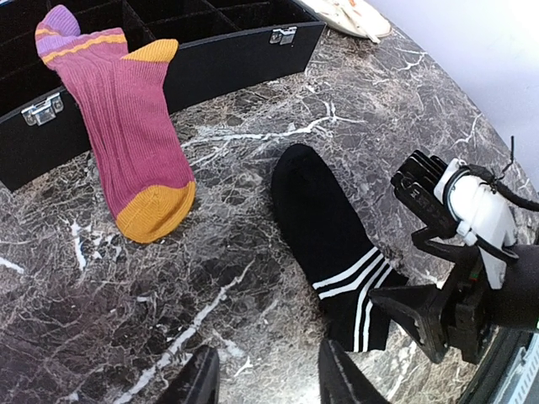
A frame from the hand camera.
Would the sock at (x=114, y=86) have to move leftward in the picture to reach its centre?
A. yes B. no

B

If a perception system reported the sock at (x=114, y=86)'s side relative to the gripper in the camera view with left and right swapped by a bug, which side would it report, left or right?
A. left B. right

B

